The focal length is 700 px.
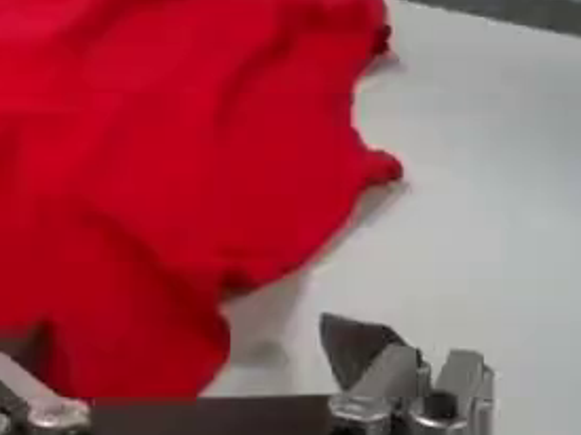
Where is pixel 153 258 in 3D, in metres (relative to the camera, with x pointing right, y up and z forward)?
(-0.051, -0.015, 0.254)

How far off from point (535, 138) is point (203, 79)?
0.20 m

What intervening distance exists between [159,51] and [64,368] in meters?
0.28

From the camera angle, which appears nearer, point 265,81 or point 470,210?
point 470,210

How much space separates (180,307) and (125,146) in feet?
0.38

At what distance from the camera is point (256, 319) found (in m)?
0.25

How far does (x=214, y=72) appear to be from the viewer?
0.42 m

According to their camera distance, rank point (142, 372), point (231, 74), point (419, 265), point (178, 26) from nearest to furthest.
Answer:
point (142, 372), point (419, 265), point (231, 74), point (178, 26)

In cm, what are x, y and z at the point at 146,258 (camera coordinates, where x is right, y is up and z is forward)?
(-5.3, -1.5, 25.4)

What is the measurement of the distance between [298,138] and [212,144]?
51mm

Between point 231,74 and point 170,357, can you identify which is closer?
point 170,357

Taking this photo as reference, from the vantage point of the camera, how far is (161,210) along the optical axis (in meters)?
0.29

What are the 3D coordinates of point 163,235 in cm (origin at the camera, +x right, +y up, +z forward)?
(-5.0, -0.7, 27.2)

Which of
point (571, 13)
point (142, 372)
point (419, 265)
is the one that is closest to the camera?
point (142, 372)

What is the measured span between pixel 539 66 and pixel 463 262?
323mm

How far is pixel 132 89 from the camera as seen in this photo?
0.38m

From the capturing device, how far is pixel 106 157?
1.027 ft

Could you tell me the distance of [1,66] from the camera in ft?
1.22

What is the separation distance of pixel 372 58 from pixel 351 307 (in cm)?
28.8

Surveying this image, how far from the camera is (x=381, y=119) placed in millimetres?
426

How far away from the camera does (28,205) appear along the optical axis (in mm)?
268

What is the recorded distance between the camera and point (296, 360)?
0.776 ft
